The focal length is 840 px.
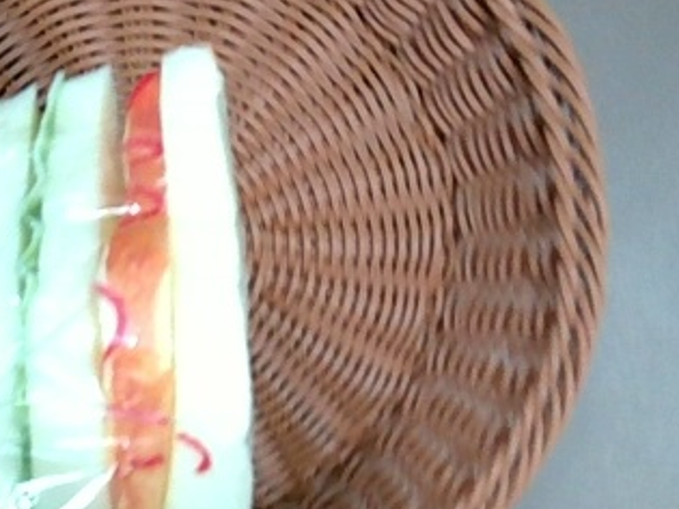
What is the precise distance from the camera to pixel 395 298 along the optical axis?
0.314 m

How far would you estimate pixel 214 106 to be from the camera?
16.6 centimetres

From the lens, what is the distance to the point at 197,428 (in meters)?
0.129

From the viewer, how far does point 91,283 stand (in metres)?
0.139

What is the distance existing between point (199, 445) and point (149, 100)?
0.238 feet

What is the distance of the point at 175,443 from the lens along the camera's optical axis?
12.7 cm

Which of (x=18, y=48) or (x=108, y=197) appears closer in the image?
(x=108, y=197)

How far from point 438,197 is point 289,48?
76mm

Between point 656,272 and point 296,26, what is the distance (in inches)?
6.64

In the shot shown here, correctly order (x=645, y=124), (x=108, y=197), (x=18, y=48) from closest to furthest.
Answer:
(x=108, y=197) < (x=18, y=48) < (x=645, y=124)

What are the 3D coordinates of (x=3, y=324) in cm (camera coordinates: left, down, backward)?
(5.8, 1.2, -13.8)

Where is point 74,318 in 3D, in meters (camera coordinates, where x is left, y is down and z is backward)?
(0.044, 0.011, -0.135)

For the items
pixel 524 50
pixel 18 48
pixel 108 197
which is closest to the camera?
pixel 108 197

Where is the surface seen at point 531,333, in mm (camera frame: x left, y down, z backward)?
(-62, 26, -288)

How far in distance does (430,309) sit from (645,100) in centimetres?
11.3

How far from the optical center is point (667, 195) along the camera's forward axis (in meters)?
0.340

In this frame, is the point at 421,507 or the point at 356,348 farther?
the point at 356,348

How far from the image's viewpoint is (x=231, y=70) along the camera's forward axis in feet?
0.971

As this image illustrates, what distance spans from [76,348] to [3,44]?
0.644 feet

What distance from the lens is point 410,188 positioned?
310 millimetres

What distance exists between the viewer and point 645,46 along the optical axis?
1.087 feet

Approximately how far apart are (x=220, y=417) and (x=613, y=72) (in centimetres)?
25.0
